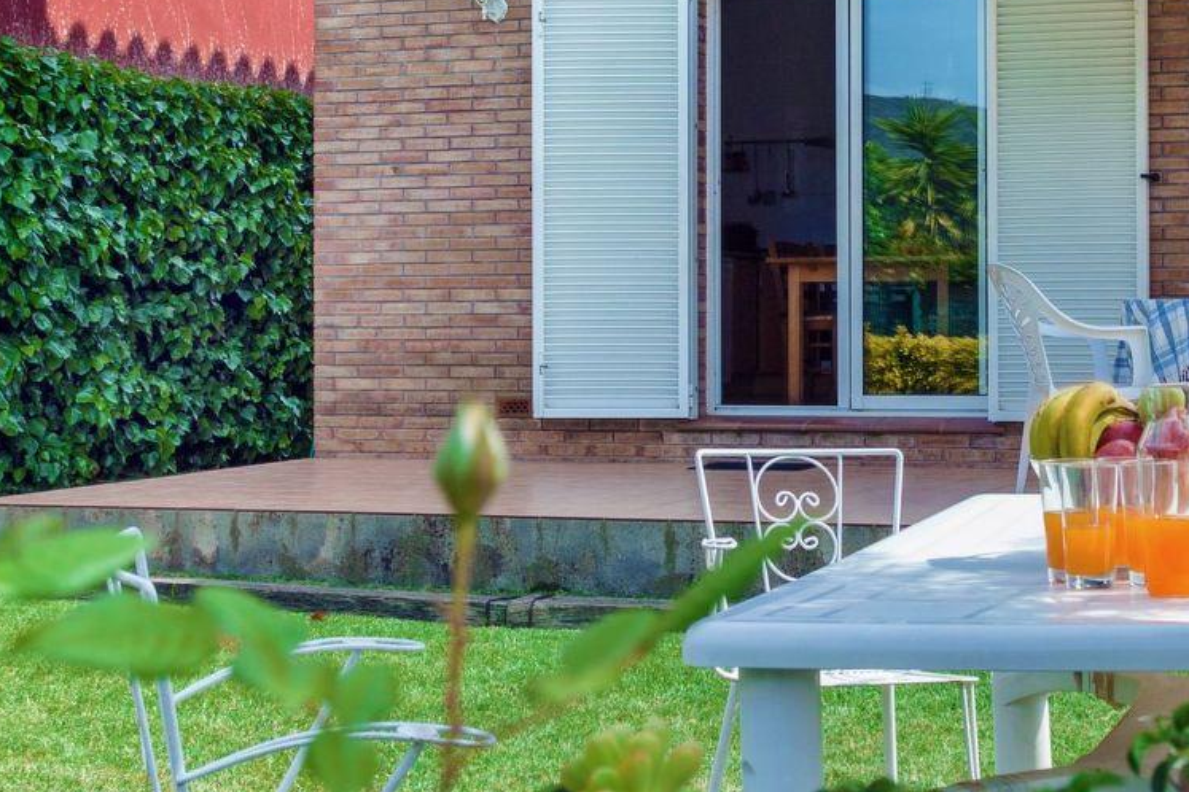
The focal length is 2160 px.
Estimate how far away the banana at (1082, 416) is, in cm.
340.0
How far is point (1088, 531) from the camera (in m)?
3.021
